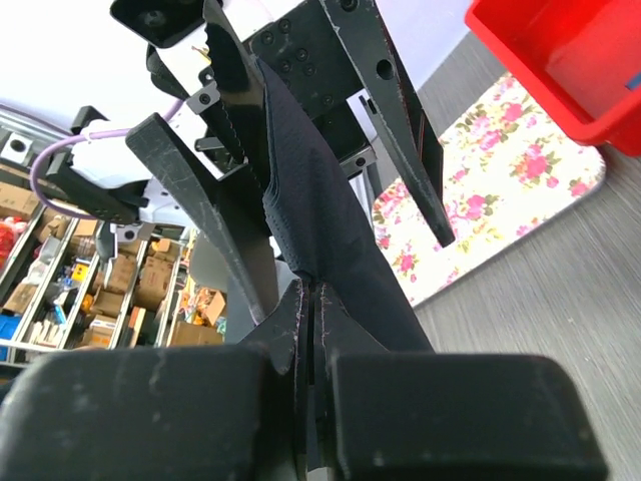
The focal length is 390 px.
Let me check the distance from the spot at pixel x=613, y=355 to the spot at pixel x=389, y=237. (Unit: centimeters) The distance is about 33.4 centimeters.
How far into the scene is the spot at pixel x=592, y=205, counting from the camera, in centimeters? Close to 35.3 centimeters.
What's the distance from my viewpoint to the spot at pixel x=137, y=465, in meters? About 0.029 meters.
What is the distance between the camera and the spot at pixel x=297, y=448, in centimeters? The depth is 6.9 centimeters.
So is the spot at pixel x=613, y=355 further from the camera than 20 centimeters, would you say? Yes
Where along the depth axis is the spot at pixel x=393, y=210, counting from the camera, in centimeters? Looks like 61.0 centimeters.
